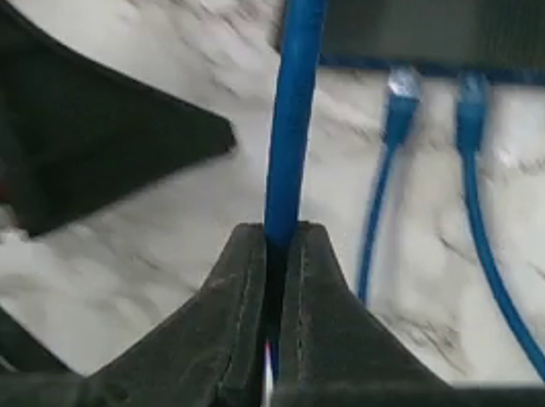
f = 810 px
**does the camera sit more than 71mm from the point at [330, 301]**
Yep.

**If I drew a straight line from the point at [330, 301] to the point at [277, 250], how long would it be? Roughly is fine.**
~26mm.

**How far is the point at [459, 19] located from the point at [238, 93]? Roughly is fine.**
~116mm.

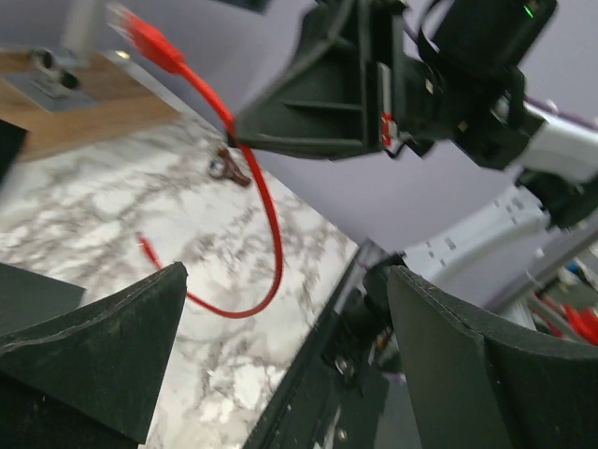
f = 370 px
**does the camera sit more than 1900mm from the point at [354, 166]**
Nope.

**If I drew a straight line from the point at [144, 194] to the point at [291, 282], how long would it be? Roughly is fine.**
~267mm.

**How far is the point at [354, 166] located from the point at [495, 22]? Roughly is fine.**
~574mm.

